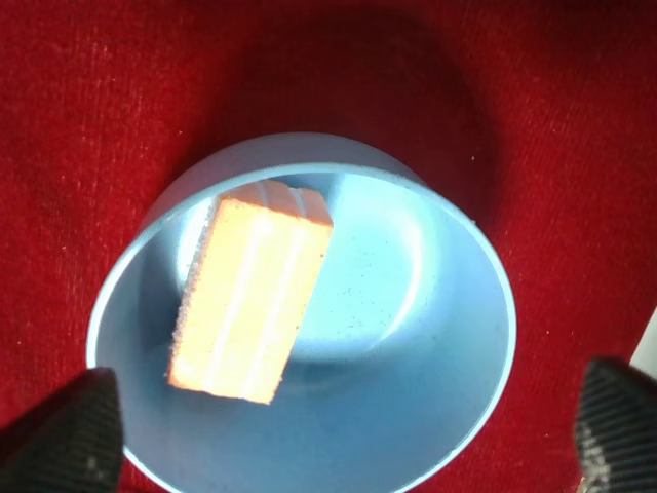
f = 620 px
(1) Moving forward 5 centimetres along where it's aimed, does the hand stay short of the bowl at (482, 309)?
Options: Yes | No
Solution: Yes
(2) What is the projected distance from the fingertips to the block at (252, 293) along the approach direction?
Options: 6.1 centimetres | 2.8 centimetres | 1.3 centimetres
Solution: 6.1 centimetres
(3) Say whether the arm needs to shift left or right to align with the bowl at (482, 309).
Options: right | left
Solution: right
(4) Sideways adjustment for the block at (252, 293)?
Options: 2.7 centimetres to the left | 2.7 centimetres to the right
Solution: 2.7 centimetres to the left
